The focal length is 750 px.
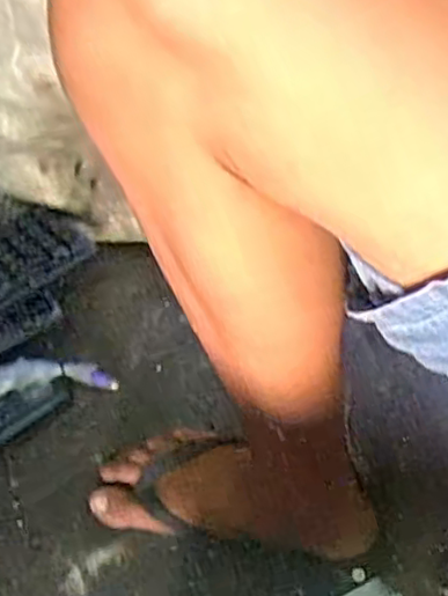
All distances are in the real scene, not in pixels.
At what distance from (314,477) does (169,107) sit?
405 mm

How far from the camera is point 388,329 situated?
39.8 cm

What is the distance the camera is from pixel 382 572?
607 millimetres

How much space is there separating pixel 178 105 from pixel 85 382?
0.457m

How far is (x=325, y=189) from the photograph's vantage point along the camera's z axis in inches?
13.30

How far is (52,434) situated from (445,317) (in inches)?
18.06

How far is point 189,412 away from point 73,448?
11.2cm

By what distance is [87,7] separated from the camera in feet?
0.994

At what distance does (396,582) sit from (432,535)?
0.053 metres

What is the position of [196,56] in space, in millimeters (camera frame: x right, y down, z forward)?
(-9, -89, 303)

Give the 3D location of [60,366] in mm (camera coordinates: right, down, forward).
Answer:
(-152, 67, 732)

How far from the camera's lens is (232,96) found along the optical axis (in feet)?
1.029

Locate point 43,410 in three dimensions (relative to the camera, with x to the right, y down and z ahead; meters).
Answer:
(-0.166, 0.106, 0.715)

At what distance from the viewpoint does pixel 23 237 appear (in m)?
0.777

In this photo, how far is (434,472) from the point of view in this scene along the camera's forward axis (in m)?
0.636

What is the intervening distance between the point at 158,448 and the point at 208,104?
405 millimetres

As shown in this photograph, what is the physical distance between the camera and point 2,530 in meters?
0.680

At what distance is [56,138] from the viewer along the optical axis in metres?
0.739
